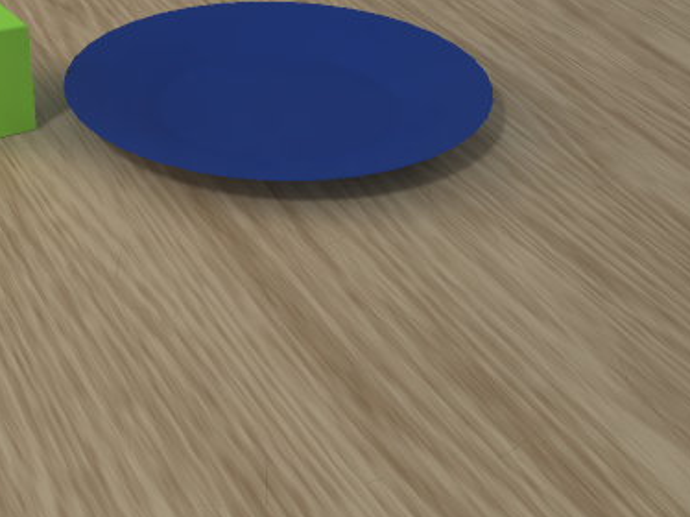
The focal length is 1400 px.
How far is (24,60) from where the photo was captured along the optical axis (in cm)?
75.6

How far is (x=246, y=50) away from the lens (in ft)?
2.864

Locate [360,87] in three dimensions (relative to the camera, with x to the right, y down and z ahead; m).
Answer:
(0.009, -0.102, 0.838)

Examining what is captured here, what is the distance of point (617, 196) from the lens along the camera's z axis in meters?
0.744

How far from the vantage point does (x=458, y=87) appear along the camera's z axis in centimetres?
81.8

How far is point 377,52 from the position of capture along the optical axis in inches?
34.22

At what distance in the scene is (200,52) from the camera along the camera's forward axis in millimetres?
863

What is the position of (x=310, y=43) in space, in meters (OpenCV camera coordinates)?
(-0.021, -0.135, 0.881)

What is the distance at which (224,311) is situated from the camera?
635mm

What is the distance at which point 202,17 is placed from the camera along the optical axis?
0.887 metres

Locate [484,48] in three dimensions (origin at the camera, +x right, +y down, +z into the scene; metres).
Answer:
(0.091, -0.136, 0.908)

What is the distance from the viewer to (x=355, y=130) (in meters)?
0.789
